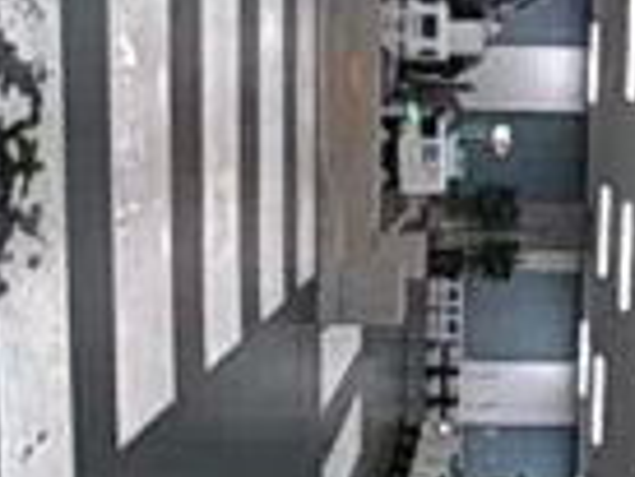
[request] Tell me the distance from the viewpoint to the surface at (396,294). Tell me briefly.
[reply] Close to 22.3 ft.
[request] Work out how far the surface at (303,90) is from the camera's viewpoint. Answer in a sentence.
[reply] The surface at (303,90) sits about 19.7 ft away.
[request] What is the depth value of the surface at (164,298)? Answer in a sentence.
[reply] The depth is 12.1 ft.
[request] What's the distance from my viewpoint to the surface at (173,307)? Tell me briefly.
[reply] Maybe 12.4 ft.
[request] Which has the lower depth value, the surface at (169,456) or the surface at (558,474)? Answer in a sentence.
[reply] The surface at (169,456) is in front.
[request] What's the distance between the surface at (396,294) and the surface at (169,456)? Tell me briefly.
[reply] Approximately 10.5 ft.
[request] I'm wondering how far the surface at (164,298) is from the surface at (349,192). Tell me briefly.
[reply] Estimated: 11.0 ft.
